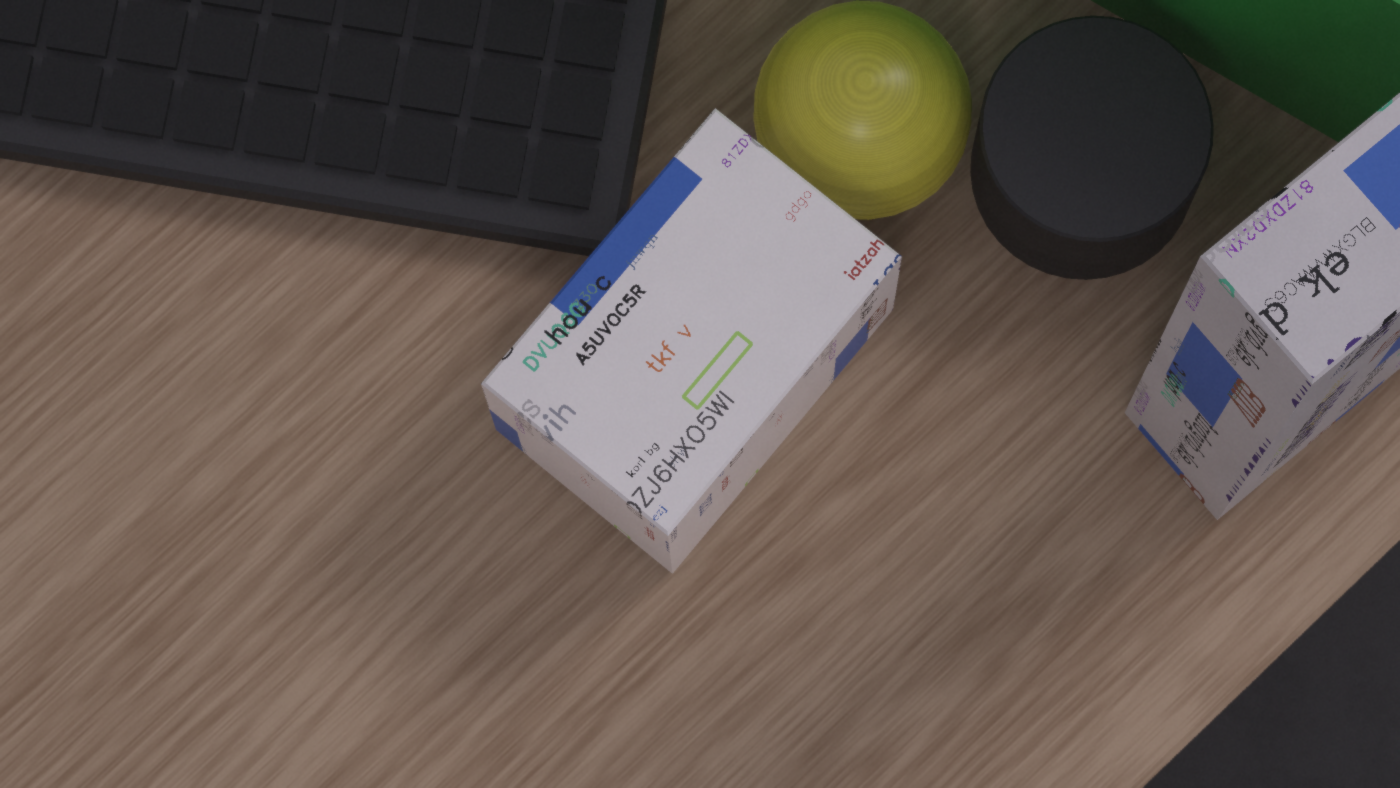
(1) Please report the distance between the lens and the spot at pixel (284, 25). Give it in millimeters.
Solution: It's roughly 1058mm from the lens.
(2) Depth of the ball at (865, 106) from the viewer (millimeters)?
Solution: About 1008mm.
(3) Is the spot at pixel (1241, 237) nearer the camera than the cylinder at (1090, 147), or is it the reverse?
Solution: The closer one is the spot at pixel (1241, 237).
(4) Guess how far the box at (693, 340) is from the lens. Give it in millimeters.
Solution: Depth: 990mm.
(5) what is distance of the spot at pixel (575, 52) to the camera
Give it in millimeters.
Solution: The spot at pixel (575, 52) sits about 1052mm away.
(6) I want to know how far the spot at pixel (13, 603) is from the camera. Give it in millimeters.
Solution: Roughly 1042mm.
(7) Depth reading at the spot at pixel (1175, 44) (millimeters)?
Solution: I'd say 1065mm.
